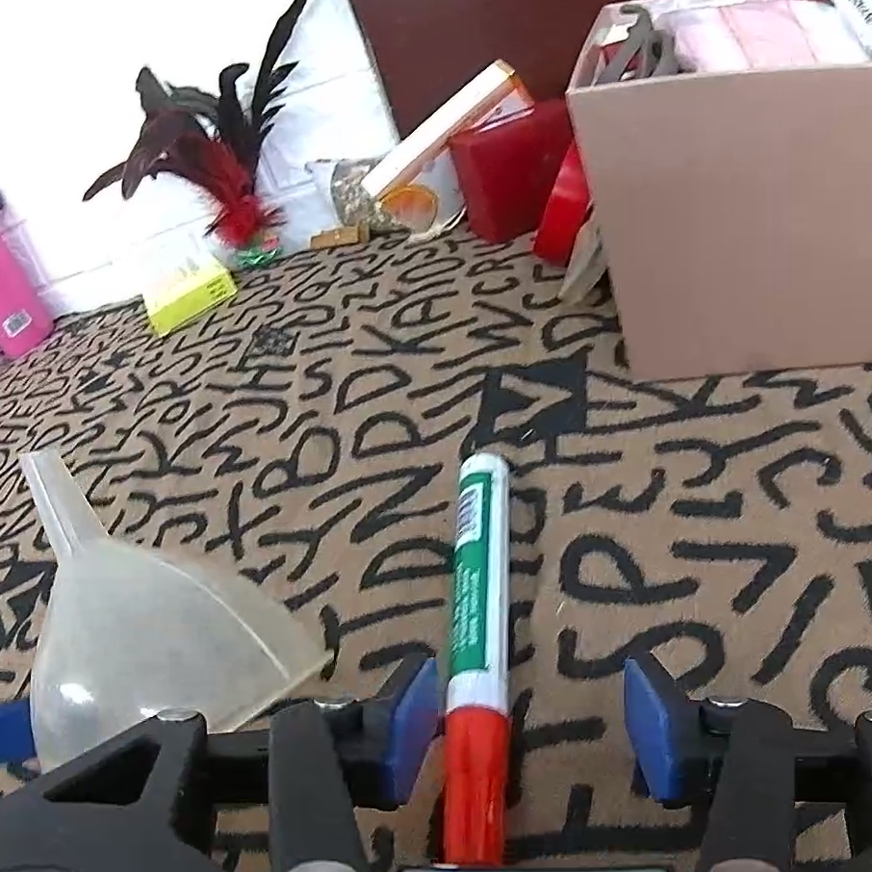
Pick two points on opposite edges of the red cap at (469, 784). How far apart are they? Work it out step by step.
Actual size ≈ 1.4 cm
Endpoints: (445, 784), (505, 786)
Size in pixels = √((505 - 445)² + (786 - 784)²) = 60 px
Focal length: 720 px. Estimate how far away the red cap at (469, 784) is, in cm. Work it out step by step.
Distance = focal length × actual size / size in pixels = 720 × 1.4 / 60 = 16.8 cm
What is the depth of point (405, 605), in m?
0.223
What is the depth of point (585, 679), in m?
0.185
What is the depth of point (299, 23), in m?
0.421
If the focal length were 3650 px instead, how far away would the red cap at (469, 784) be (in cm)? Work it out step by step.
Distance = focal length × actual size / size in pixels = 3650 × 1.4 / 60 = 85.2 cm
